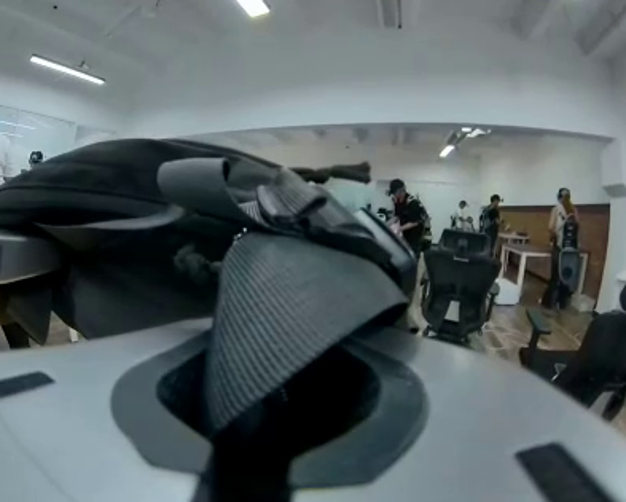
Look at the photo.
### Am I right that the point at (336, 69) is closer to the camera than the point at (191, 66), or not?
A) Yes
B) No
A) Yes

### In this picture, how far from the camera is the point at (80, 83)?
A) 1.16 m
B) 2.49 m
B) 2.49 m

### Is it the point at (440, 128) or the point at (230, 77) that's closer to the camera?
A) the point at (230, 77)
B) the point at (440, 128)
B) the point at (440, 128)

### In the actual world, the point at (440, 128) is how far from the point at (80, 83)?
A) 11.23 m
B) 20.56 m
C) 6.13 m
D) 3.35 m
C) 6.13 m

### What distance separates the point at (241, 32) from the camera?
A) 0.74 m
B) 1.37 m
C) 0.40 m
D) 2.54 m
D) 2.54 m

